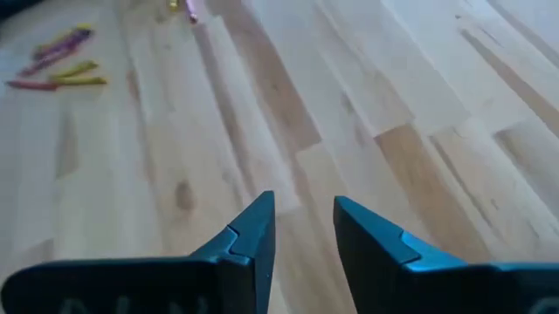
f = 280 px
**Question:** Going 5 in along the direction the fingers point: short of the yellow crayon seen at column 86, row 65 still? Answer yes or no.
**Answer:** Yes.

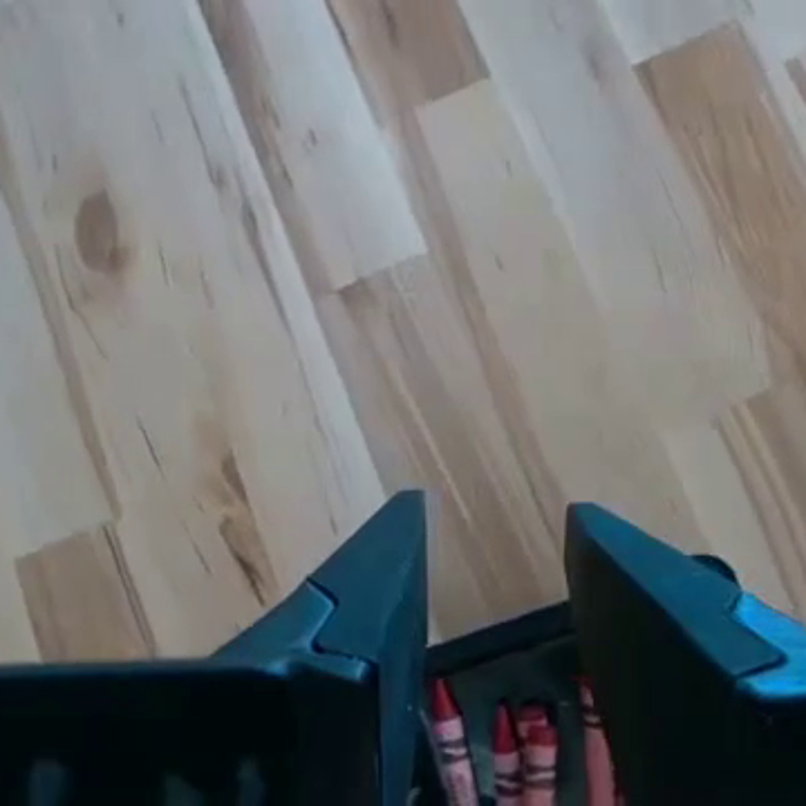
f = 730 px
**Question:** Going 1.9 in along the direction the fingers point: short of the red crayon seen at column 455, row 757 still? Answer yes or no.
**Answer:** Yes.

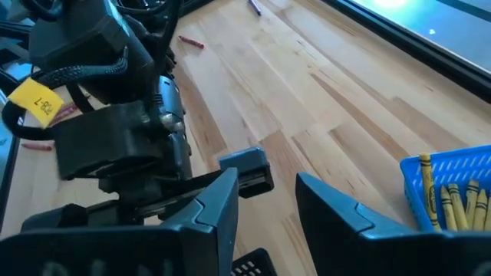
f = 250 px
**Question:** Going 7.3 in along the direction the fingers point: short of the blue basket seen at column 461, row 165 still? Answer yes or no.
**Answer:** No.

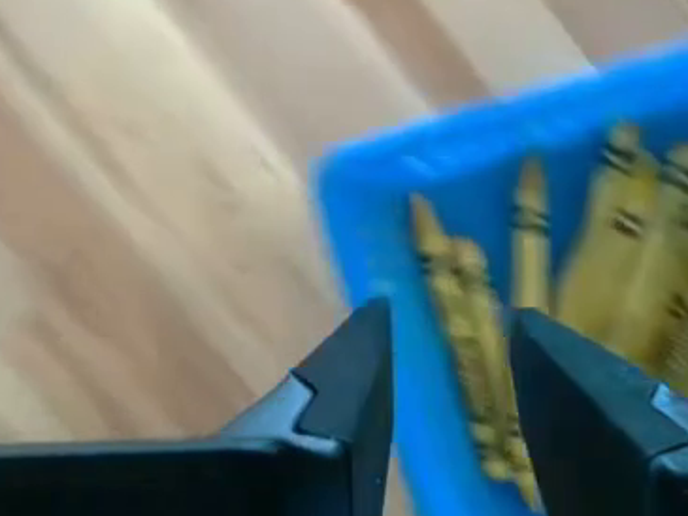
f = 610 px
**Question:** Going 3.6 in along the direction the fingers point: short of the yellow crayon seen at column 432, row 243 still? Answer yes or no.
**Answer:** No.

